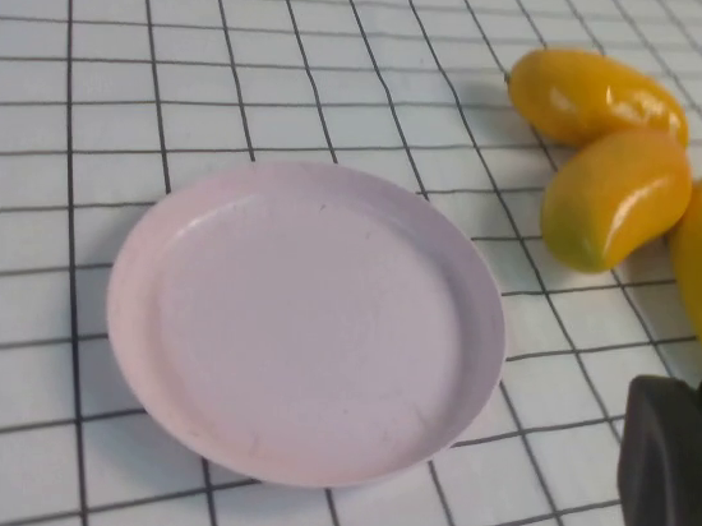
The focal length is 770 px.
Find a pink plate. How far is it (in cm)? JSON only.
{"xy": [303, 322], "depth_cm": 38.0}
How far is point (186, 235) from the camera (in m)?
0.396
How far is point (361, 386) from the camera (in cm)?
36.4
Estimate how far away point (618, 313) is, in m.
0.429
